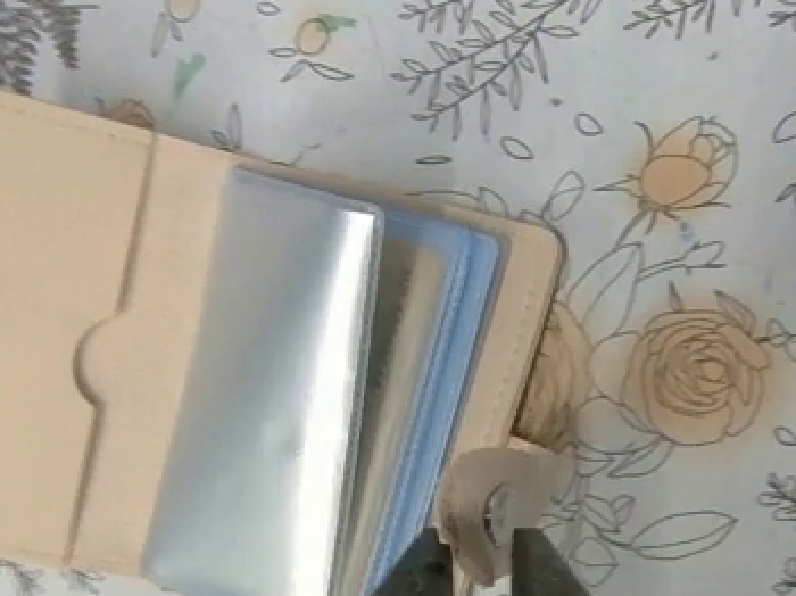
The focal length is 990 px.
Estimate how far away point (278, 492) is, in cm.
20.9
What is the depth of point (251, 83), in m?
0.225
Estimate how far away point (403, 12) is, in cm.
20.8
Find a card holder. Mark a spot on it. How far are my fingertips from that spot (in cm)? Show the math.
Where the fingertips would meet: at (481, 553), depth ≈ 14.9 cm
Card holder: at (26, 214), depth ≈ 21.4 cm
Ahead = object depth - fingertip depth = 21.4 - 14.9 = 6.5 cm
Right of the fingertips ≈ -10.0 cm
Down from the fingertips ≈ -6.6 cm
Straight-line distance = √(ahead² + right² + down²) = √(6.5² + (-10.0)² + (-6.6)²) = 13.6 cm
